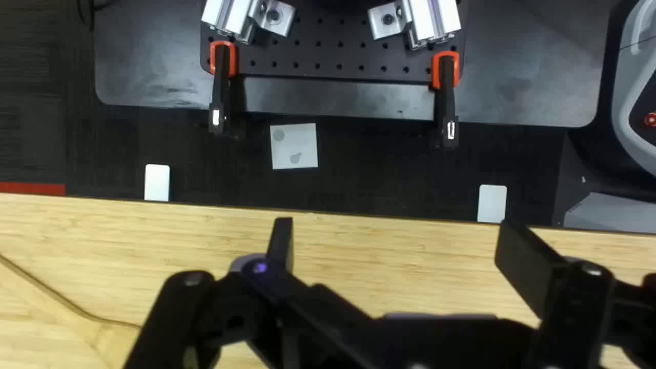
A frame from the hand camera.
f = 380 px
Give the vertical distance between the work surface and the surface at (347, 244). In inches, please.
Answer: 0 inches
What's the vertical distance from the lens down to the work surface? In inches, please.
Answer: 14 inches
